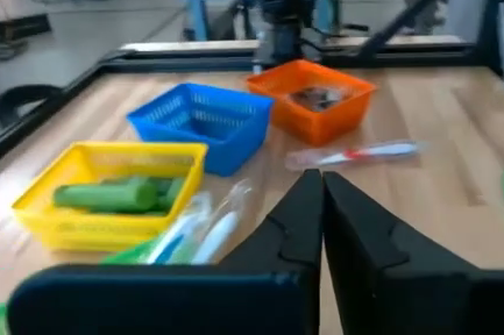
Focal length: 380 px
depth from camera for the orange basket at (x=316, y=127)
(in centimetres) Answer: The depth is 44.5 cm.
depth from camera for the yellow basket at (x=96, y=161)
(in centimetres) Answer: The depth is 40.0 cm.
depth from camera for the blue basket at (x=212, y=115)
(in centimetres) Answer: The depth is 51.2 cm.
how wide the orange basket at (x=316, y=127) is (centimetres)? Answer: Around 15.9 cm, I'd say.
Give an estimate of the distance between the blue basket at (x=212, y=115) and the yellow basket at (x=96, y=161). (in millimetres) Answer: Roughly 160 mm in a straight line.
